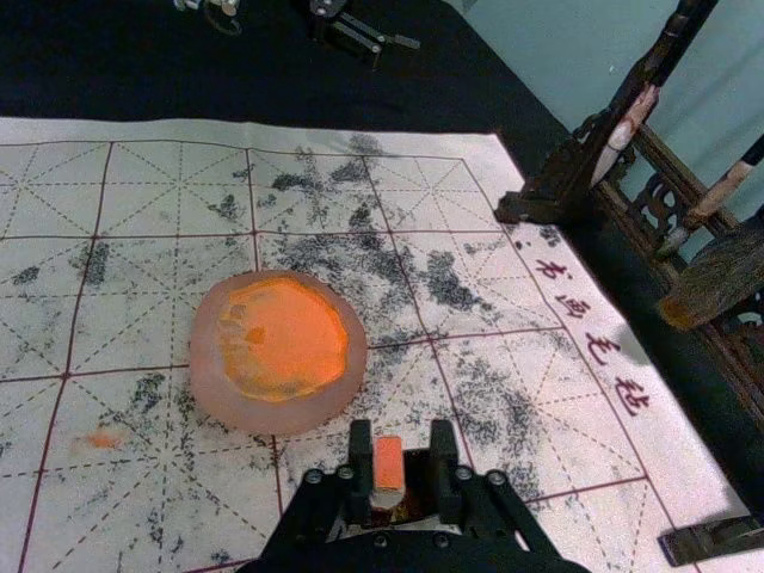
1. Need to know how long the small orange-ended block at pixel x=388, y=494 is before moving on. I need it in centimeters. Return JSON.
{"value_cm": 2.1}
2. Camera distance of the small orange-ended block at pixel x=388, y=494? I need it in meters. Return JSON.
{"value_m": 0.139}
